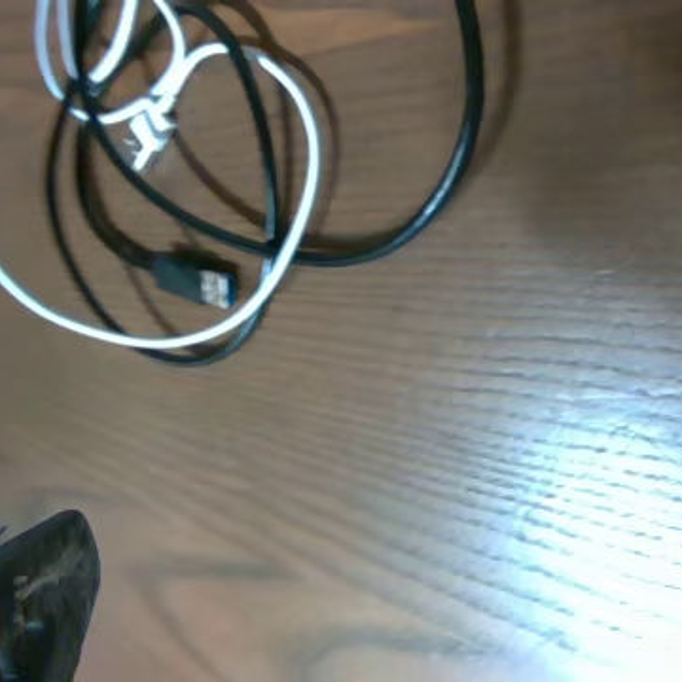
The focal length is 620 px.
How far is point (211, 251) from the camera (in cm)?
22.3
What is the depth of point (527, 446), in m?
0.164
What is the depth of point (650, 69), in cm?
13.2
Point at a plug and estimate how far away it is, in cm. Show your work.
Location: (192, 273)
Endpoints: (190, 299), (199, 253)
Size in pixels = sqrt((199 - 190)^2 + (299 - 253)^2) = 47 px
True size: about 1.8 cm
Distance from the camera = focal length * true size / size in pixels = 620 * 1.8 / 47 = 23.7 cm
